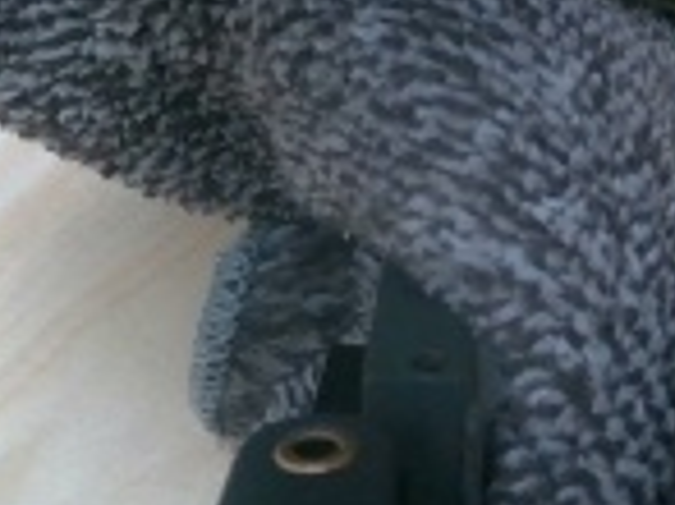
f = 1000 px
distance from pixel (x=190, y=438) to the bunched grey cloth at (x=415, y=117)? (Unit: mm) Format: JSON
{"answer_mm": 95}

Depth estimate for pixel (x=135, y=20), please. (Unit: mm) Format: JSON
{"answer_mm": 95}

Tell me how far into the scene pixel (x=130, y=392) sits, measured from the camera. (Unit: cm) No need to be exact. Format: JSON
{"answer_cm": 17}

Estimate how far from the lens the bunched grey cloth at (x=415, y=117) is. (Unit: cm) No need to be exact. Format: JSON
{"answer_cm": 8}

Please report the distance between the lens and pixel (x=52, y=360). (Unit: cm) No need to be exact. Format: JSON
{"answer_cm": 17}

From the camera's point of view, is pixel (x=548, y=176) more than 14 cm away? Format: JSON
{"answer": false}

